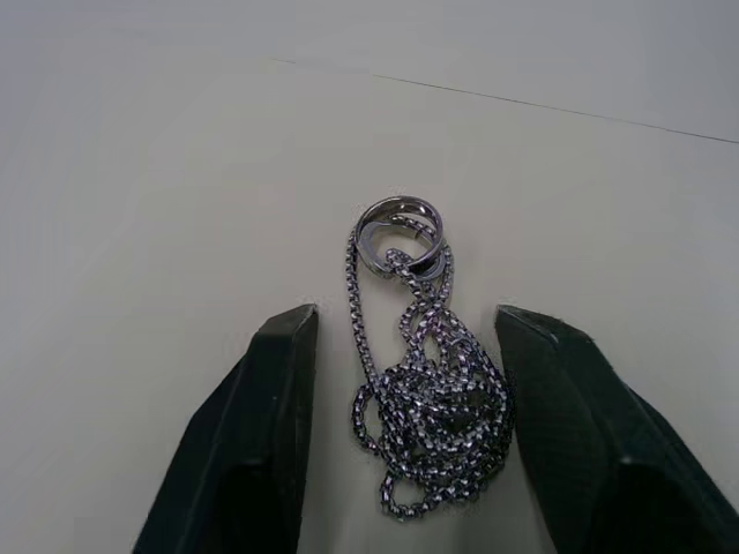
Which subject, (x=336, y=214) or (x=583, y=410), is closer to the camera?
(x=583, y=410)

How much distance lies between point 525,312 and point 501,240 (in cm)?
3.7

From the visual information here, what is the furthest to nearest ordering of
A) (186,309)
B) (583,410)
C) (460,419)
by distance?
(186,309) → (460,419) → (583,410)

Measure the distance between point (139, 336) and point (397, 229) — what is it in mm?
68

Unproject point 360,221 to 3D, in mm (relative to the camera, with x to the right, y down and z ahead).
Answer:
(-2, -14, 115)

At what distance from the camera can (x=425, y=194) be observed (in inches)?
5.21

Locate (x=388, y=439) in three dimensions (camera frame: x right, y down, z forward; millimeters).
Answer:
(4, 31, 89)

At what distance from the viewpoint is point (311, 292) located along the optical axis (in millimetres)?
113

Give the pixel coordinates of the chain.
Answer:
(418, 386)

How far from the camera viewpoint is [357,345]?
0.10 meters

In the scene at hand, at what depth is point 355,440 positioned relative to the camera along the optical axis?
0.307 ft

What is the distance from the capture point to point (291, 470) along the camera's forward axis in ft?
0.22

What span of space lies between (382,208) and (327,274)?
22mm

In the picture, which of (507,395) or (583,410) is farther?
(507,395)

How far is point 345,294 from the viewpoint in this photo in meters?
0.11

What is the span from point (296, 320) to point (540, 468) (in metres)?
0.05

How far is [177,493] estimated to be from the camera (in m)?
0.06

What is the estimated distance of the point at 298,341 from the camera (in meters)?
0.08
